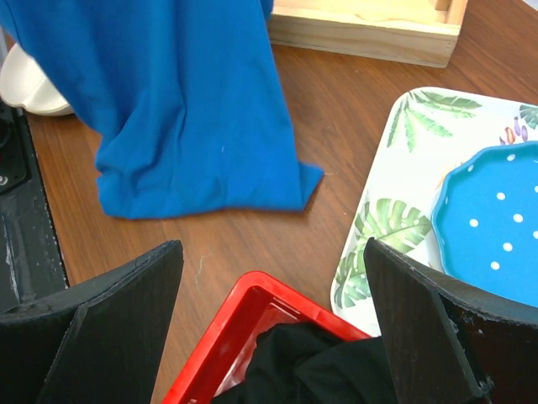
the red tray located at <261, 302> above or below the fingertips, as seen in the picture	Below
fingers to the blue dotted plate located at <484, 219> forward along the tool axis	0.121 meters
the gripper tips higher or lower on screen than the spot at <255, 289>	Higher
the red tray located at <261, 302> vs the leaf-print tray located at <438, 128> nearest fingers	The red tray
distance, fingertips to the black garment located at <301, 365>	0.172 meters
